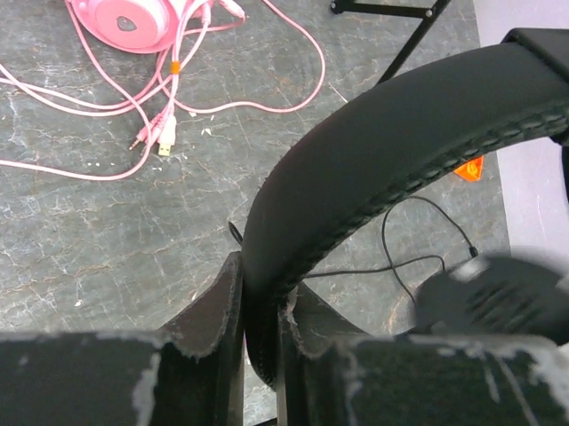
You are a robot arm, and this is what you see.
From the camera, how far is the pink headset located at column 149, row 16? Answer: 0.330 m.
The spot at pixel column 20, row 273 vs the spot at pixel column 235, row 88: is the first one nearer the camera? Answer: Yes.
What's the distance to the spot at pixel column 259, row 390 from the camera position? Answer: 0.424 m.
